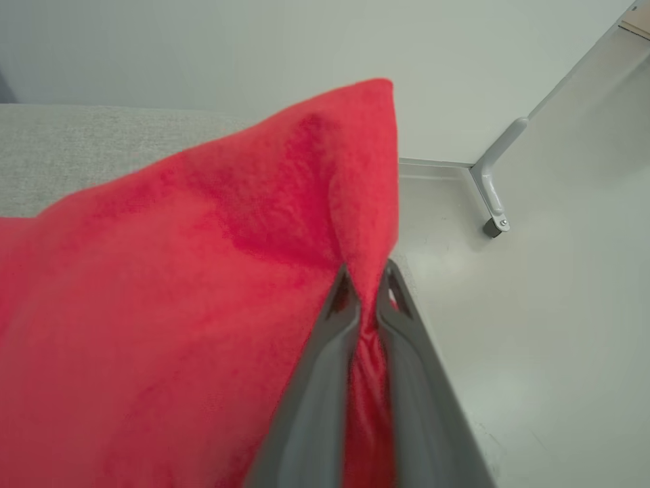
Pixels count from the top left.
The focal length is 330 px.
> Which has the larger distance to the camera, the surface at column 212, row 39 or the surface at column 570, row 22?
The surface at column 570, row 22.
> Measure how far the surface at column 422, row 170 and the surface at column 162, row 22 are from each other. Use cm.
About 65.6 cm.
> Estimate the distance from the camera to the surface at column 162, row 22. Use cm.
About 46.1 cm.
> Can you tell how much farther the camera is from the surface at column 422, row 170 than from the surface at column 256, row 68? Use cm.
About 33.8 cm.
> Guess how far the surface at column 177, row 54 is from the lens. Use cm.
About 50.5 cm.
